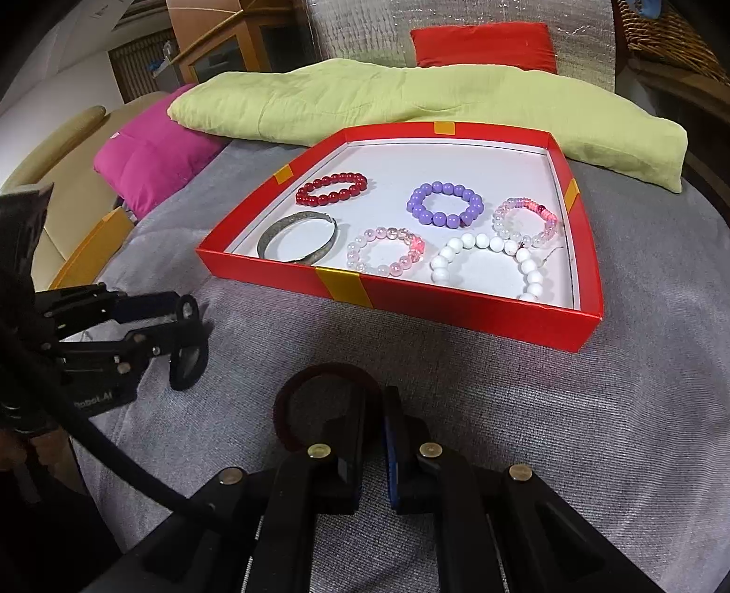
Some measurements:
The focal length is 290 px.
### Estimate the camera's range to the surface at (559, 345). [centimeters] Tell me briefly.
Looks like 11.5 centimetres.

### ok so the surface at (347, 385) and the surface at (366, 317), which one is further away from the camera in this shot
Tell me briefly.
Looks like the surface at (366, 317).

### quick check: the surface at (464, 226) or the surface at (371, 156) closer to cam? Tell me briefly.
The surface at (464, 226) is the nearer one.

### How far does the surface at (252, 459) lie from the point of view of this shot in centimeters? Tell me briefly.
11.3 centimetres, roughly.

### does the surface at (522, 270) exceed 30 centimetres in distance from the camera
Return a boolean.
False

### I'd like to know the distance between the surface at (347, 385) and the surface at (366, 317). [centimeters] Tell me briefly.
Roughly 4.0 centimetres.

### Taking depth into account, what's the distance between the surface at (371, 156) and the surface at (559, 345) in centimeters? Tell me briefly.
My estimate is 28.2 centimetres.

